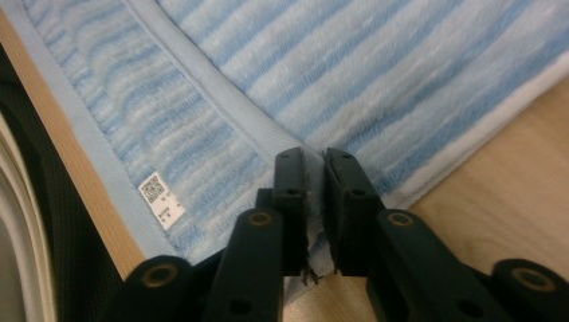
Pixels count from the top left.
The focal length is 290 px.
In the real world, how wide is the small white label at x=160, y=197? (Unit: mm) Answer: around 11 mm
